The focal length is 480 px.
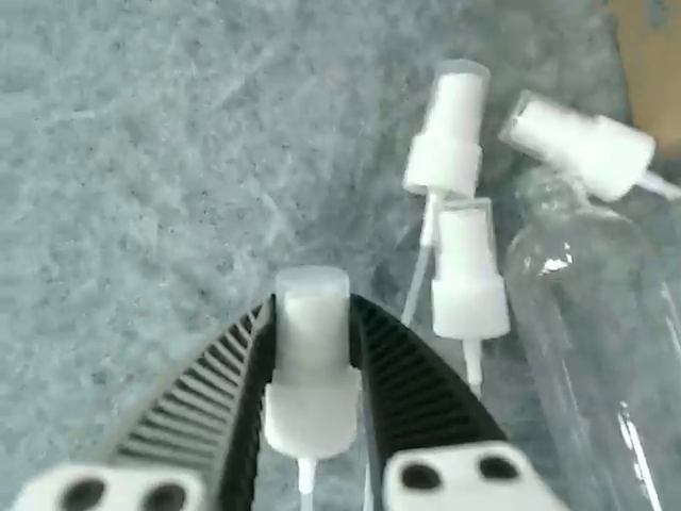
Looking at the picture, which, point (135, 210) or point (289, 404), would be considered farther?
point (135, 210)

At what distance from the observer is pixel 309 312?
0.12m

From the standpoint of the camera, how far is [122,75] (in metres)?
0.17

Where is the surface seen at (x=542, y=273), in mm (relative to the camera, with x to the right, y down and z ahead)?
(66, 4, 156)

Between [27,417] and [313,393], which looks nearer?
[313,393]

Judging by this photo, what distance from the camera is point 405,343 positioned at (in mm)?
111

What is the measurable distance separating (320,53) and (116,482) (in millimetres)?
144

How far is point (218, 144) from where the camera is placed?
0.17 m

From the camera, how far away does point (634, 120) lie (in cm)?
14.9

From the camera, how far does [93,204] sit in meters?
0.17

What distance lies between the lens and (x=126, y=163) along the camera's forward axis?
0.17 metres

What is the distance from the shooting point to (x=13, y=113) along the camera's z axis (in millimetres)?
178

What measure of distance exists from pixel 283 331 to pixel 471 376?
6.6 centimetres

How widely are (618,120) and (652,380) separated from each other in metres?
0.08

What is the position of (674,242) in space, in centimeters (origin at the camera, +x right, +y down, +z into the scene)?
(10.6, -0.6, 15.2)

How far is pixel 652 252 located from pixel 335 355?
0.11 meters

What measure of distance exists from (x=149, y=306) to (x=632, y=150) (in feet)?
0.54

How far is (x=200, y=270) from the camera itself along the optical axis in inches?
6.64

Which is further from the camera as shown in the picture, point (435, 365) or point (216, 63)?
point (216, 63)

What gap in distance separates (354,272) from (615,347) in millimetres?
87

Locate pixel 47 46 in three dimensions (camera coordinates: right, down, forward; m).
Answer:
(-0.108, -0.079, 0.177)
